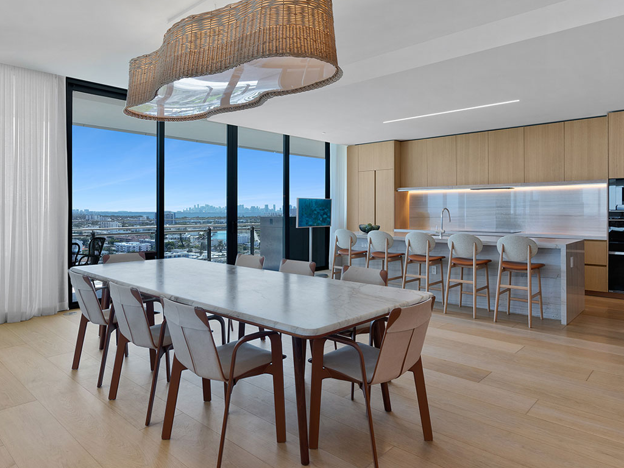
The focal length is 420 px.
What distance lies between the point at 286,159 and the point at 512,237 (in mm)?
4449

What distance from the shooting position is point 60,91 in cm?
485

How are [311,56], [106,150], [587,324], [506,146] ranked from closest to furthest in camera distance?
[311,56], [587,324], [106,150], [506,146]

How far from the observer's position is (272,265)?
781cm

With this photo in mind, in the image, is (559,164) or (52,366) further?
(559,164)

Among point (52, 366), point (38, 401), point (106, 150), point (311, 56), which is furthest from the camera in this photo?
point (106, 150)

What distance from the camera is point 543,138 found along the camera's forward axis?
21.1 ft

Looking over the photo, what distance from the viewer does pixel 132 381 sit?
3.11 m

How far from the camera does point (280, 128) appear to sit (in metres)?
6.93

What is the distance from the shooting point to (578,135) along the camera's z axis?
6.11 m

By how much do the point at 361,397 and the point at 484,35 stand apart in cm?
303

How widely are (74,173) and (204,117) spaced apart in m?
2.73

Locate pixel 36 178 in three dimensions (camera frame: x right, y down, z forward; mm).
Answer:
(-3059, -618, 4721)

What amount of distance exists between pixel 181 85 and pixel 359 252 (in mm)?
3882

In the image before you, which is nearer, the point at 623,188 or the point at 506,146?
the point at 623,188

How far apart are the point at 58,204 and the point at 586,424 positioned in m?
5.31

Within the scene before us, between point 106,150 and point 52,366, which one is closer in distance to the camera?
point 52,366

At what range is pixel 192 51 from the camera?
2.38 m

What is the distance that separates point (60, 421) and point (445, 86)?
4470 mm

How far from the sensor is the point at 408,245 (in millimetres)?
5554

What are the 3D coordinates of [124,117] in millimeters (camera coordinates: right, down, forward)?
(-2487, -1553, 5588)

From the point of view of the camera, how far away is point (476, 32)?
3481 mm

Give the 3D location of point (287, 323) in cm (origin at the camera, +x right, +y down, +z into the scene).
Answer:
(-11, 40, 189)
